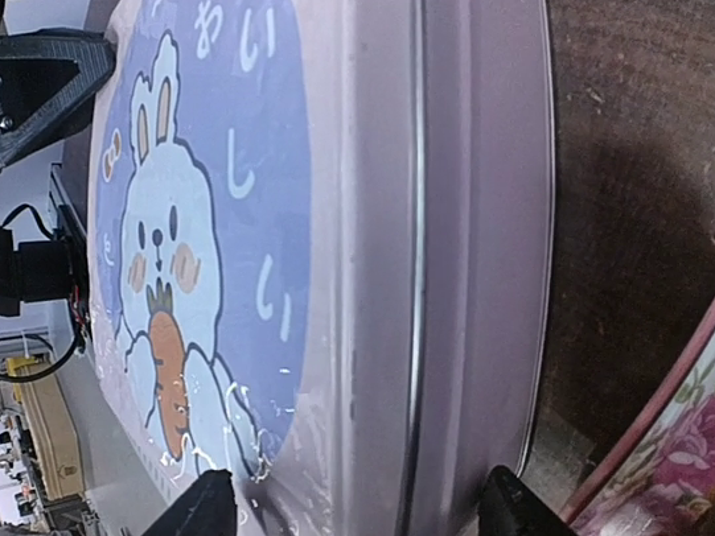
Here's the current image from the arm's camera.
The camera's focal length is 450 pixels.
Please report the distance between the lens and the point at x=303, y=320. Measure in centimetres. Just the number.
7.9

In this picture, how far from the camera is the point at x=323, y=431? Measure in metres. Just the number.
0.077

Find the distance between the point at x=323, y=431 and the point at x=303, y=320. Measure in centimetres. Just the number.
2.0

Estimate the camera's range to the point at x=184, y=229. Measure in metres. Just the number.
0.117

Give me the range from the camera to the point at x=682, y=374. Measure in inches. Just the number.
2.9

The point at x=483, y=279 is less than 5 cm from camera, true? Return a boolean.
False

